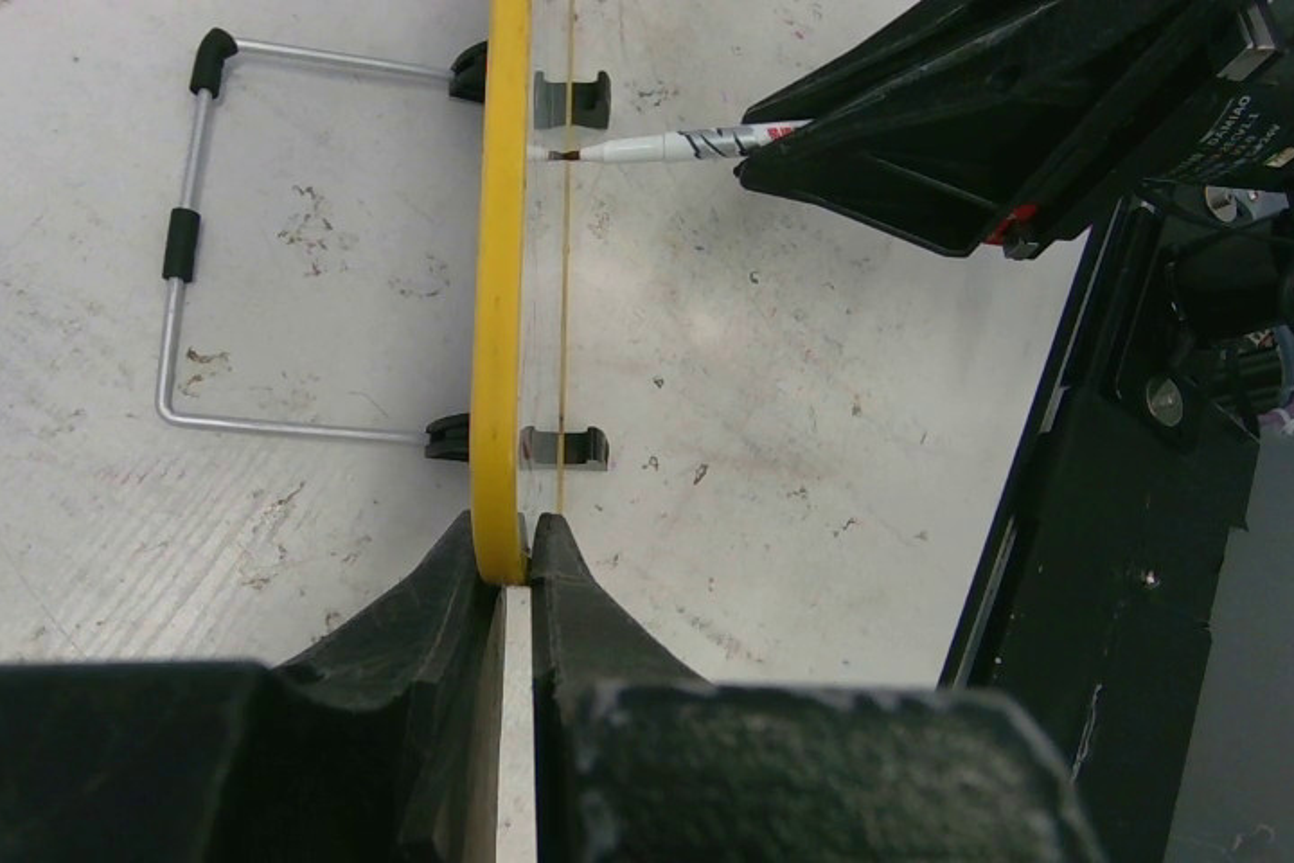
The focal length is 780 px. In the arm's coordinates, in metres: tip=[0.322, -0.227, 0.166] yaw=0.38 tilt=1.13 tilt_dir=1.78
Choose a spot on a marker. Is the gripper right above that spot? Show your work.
Marker: at (728, 142)
Spot straight below the gripper: (392, 568)
Gap right in the image ≈ 0.089 m
Gap up in the image ≈ 0.138 m
Image right, in the arm's axes = (cos(yaw), sin(yaw)) = (cos(0.38), sin(0.38)) = (0.929, 0.371)
Image up, in the arm's axes = (-sin(yaw), cos(yaw)) = (-0.371, 0.929)
Move = gap right × image right + gap up × image up = 0.089 × (0.929, 0.371) + 0.138 × (-0.371, 0.929) = (0.031, 0.161) m
Goal = tip + move = (0.322, -0.227) + (0.031, 0.161) = (0.353, -0.066) m
Distance to move = √(0.031² + 0.161²) = 0.164 m
Lined up (within 0.02 m)? 0.164 ≥ 0.02, so no
